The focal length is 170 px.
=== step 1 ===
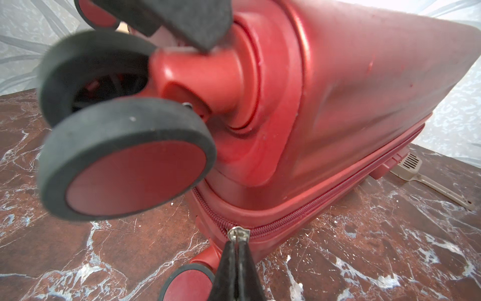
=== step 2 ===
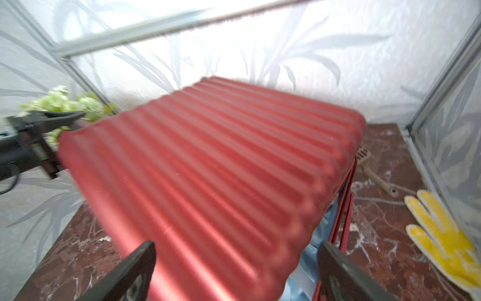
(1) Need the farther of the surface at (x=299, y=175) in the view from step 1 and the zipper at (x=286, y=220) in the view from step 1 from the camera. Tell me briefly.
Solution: That's the zipper at (x=286, y=220) in the view from step 1.
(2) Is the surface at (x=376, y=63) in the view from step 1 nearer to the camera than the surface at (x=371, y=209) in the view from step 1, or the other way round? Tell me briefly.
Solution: the surface at (x=376, y=63) in the view from step 1
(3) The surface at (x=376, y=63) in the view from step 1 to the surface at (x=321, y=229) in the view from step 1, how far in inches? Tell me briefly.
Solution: 10.0 inches or so.
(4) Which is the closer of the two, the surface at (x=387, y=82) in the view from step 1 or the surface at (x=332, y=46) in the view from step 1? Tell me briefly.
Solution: The surface at (x=332, y=46) in the view from step 1.
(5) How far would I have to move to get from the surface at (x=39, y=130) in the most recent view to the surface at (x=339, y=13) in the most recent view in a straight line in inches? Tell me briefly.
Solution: They're about 25.3 inches apart.
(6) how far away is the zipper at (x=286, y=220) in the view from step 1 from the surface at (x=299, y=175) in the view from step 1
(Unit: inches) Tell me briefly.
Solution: Somewhere around 1.5 inches.
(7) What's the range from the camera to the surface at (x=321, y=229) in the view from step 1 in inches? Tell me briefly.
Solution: 10.5 inches or so.
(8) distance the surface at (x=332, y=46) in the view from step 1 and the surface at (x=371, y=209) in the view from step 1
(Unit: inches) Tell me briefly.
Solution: Around 13.7 inches.
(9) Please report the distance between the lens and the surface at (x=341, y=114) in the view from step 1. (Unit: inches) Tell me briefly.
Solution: The surface at (x=341, y=114) in the view from step 1 sits about 3.1 inches away.
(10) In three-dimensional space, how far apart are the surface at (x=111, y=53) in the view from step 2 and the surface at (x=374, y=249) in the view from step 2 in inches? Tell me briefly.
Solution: Straight line: 37.3 inches.
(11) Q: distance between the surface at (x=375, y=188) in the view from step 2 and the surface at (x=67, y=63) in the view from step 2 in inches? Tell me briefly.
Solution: They're about 44.3 inches apart.
